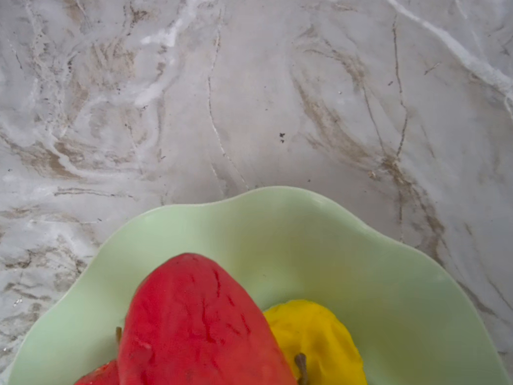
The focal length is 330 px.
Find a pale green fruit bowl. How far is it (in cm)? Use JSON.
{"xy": [286, 240], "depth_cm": 16.3}
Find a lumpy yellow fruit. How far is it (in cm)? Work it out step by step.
Position in the image: (309, 332)
Endpoints: (308, 379), (359, 355)
Span in pixels = sqrt((359 - 308)**2 + (379 - 355)**2) = 56 px
Actual span ~ 2.3 cm
Depth = focal length * actual span / span in pixels = 330 * 2.3 / 56 = 13.6 cm
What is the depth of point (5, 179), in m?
0.23
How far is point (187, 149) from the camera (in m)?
0.23
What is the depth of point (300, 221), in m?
0.16
